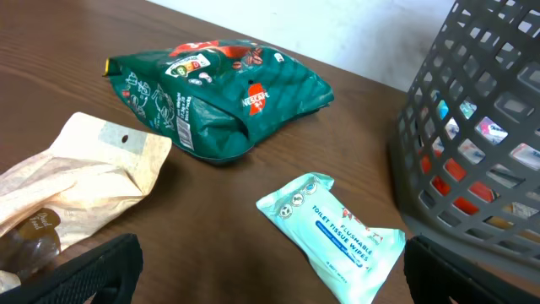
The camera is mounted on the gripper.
If you spun the picture half a turn, which of the light blue wipes packet @ 353,252 or the beige pouch would sit higher in the frame?
Answer: The light blue wipes packet
Would moving the gripper rightward in the image take it from the beige pouch toward the light blue wipes packet @ 353,252?
Answer: Yes
Counting pixel columns from the left edge, does the light blue wipes packet @ 353,252 sit in a higher-numbered column than the beige pouch?
Answer: Yes
